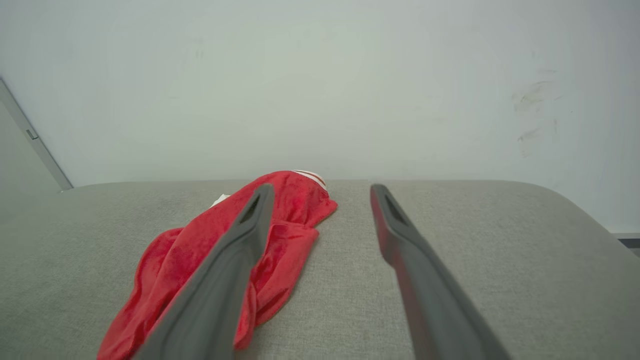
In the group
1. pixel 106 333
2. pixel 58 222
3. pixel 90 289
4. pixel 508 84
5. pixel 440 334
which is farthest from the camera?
pixel 508 84

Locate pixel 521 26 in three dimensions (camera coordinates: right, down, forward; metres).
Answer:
(0.404, -0.300, 0.465)

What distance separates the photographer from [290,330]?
233 millimetres

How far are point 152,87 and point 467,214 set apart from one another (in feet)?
2.482

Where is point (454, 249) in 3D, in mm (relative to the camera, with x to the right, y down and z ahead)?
(170, 91, 303)

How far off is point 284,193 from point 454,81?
0.453 metres

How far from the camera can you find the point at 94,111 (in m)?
0.673

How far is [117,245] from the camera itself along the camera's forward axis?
0.357 metres

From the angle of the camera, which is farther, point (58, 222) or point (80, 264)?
point (58, 222)

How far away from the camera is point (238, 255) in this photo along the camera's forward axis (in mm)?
73

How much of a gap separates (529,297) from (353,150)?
0.455m

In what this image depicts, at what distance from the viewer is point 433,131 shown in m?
0.584

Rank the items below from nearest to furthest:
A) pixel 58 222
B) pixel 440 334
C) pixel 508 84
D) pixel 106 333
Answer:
pixel 440 334
pixel 106 333
pixel 58 222
pixel 508 84

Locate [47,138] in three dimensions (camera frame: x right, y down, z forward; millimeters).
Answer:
(-875, -125, 743)

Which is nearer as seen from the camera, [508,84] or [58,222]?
[58,222]

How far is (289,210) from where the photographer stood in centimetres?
34.3

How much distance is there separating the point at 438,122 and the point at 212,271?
61.4 cm

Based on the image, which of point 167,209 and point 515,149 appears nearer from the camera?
point 167,209

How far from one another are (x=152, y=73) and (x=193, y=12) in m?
0.191

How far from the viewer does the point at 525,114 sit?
54.0cm

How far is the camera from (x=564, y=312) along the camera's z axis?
225 mm

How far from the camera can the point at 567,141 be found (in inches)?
21.85

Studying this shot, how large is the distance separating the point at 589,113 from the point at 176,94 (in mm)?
987
